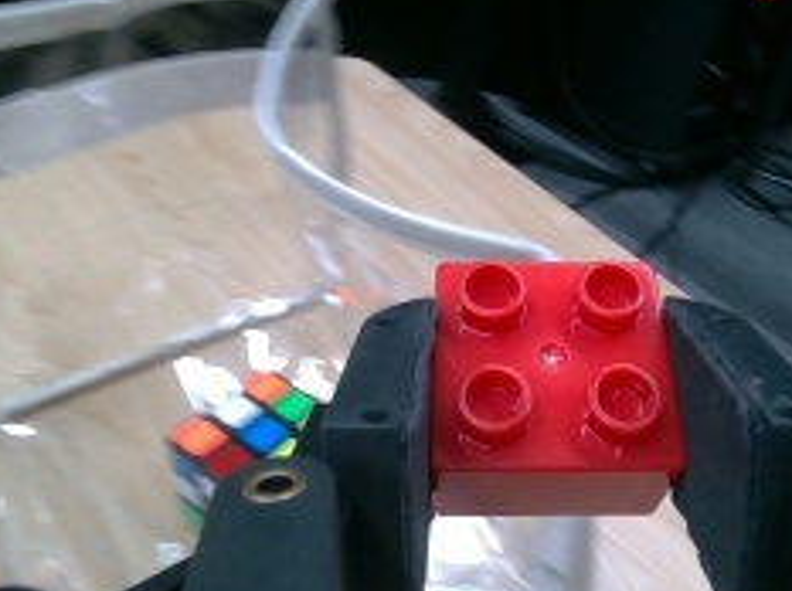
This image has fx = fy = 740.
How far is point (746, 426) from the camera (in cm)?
7.3
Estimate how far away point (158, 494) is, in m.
0.34
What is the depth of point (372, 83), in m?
0.67
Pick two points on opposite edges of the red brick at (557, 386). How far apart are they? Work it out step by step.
Actual size ≈ 3.6 cm
Edge pixels: (557, 263), (557, 514)
Size in the image = 514 - 263 = 251 px
